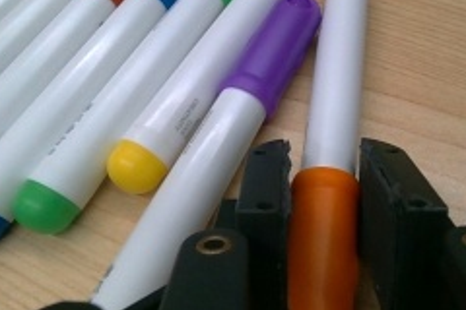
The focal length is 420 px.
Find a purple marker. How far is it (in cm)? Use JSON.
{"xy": [266, 66], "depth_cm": 12.3}
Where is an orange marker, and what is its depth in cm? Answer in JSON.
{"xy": [334, 88], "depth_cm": 10.1}
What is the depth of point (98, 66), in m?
0.124
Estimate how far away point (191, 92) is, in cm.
12.0
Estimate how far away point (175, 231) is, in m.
0.084
